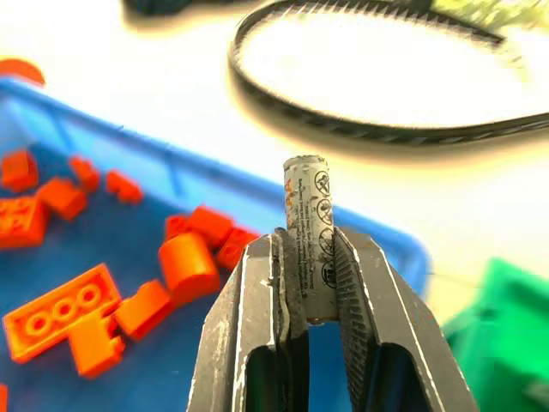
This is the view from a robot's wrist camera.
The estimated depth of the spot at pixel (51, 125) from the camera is 0.271 m.
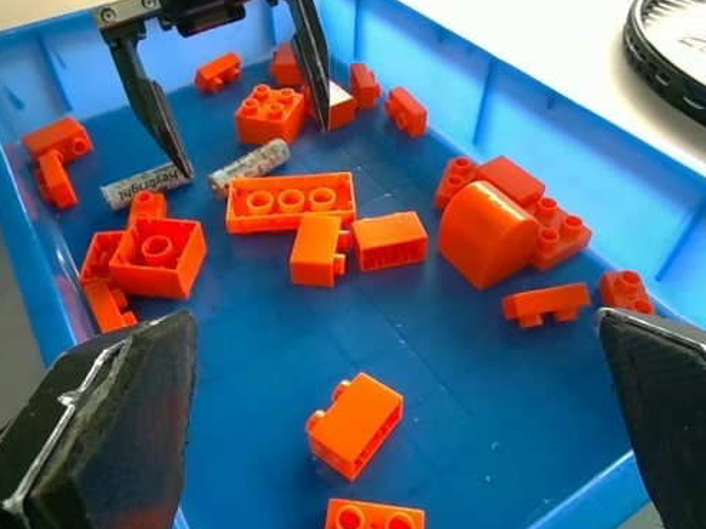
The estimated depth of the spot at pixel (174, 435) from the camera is 0.083 m.
